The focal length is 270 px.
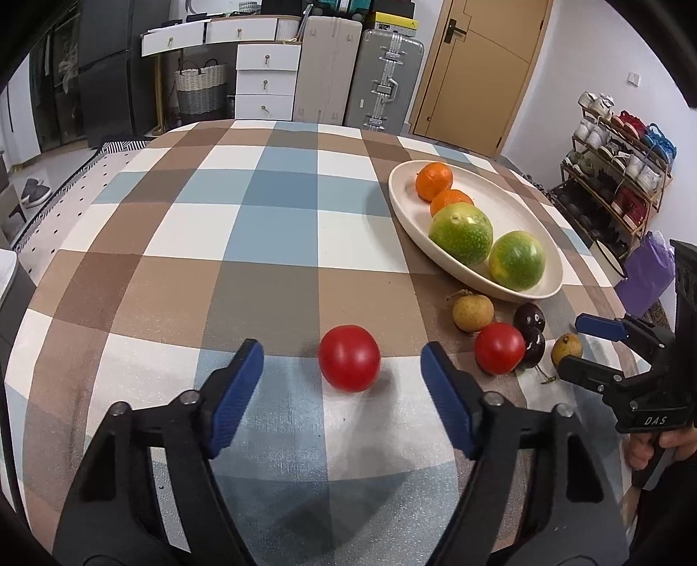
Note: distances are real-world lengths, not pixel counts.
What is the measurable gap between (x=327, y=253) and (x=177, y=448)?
155 mm

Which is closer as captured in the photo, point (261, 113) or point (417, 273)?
point (417, 273)

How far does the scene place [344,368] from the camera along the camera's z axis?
0.361ft

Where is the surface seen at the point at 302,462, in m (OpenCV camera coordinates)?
(-0.017, 0.085, 0.097)

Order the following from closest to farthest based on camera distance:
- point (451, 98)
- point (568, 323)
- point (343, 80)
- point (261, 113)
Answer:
point (568, 323)
point (343, 80)
point (261, 113)
point (451, 98)

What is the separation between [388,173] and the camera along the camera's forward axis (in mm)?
292

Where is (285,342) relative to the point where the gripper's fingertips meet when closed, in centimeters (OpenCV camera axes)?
(-2.9, 0.2, 0.7)

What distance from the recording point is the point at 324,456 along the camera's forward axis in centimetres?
10.1

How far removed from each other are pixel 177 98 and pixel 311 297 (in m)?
1.749

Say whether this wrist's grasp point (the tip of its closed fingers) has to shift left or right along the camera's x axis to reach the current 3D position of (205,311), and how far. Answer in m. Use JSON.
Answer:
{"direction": "left", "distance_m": 0.077}

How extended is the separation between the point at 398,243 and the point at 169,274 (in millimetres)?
171

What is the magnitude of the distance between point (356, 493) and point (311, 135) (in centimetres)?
38.0

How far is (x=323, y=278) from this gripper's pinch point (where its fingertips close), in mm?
53

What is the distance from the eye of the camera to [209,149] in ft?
0.884

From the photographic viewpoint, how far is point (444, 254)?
0.166m

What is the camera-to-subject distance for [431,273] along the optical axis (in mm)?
193

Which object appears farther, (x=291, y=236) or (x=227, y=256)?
(x=291, y=236)

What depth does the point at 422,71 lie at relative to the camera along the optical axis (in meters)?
1.478

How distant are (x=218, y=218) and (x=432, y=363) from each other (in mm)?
181

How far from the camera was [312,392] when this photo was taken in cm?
12.2

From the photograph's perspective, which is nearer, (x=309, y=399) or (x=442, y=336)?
(x=309, y=399)

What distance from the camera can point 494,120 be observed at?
1.743 metres

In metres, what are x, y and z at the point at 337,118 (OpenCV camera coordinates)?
(-0.018, -0.888, 1.355)

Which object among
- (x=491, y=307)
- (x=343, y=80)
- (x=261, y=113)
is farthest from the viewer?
(x=261, y=113)

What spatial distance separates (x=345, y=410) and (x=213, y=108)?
170.3 centimetres

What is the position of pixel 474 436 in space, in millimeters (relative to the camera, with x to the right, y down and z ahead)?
(39, 48, 60)

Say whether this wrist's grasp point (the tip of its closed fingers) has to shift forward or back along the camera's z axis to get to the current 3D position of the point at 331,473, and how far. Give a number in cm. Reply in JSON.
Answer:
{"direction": "back", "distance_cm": 3.5}
